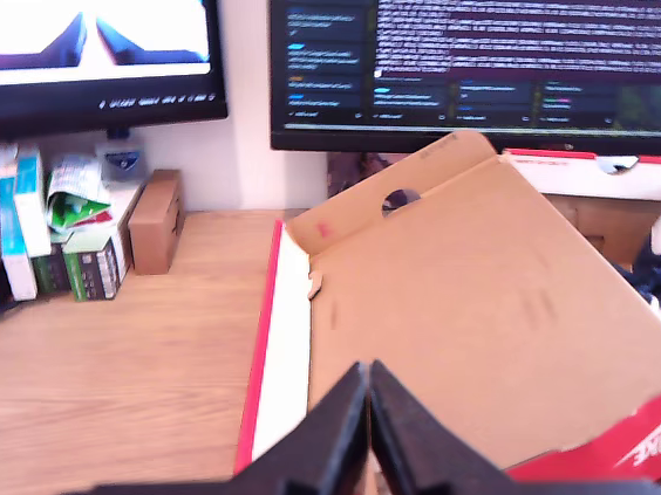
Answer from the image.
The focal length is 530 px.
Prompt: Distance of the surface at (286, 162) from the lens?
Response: That's 0.633 meters.

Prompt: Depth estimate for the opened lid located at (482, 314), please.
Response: Somewhere near 0.312 meters.

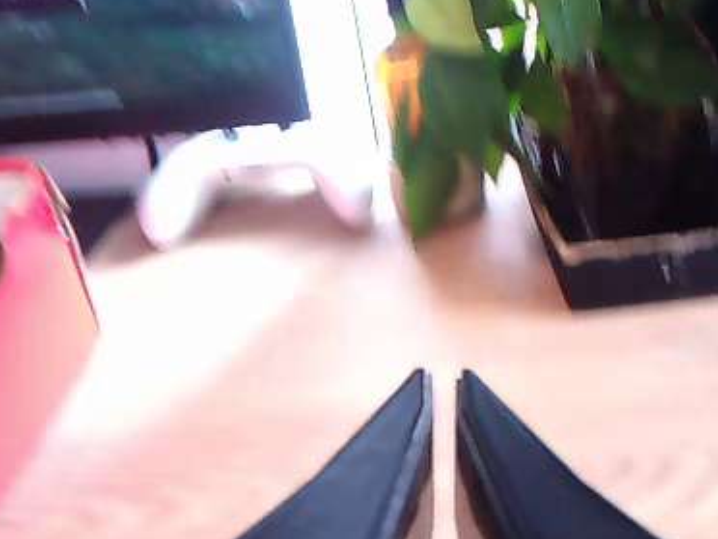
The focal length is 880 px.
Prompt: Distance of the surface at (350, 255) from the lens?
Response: That's 0.549 meters.

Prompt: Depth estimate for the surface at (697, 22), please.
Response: Somewhere near 0.431 meters.

